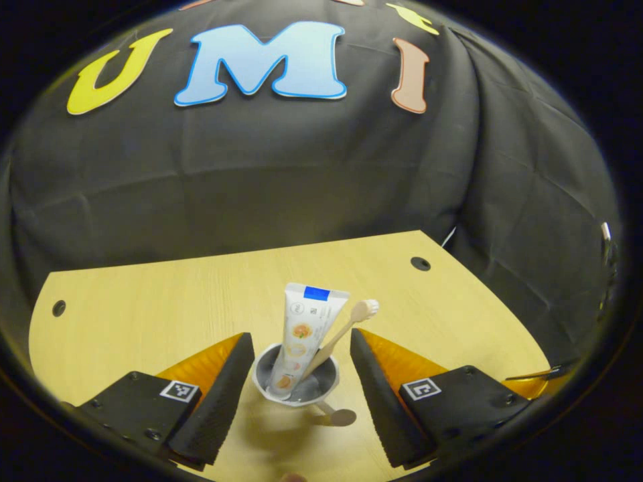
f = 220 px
the surface at x=172, y=267 further than 30 in from cam
Write 1 for yes and 0 for no.
=> 0
So how far away from us is the surface at x=374, y=118 in this picture?
=> about 18 in
What is the distance between the surface at x=374, y=118 and the surface at x=445, y=112, measured point to point?
=> about 13 in
In the actual world, the surface at x=209, y=244 is how far from the surface at x=327, y=154?
=> about 15 in
Please determine how far apart the surface at x=141, y=288 and the surface at x=172, y=267 are.
=> about 4 in
What's the z-distance of the surface at x=147, y=171 from the camera?
=> about 13 in
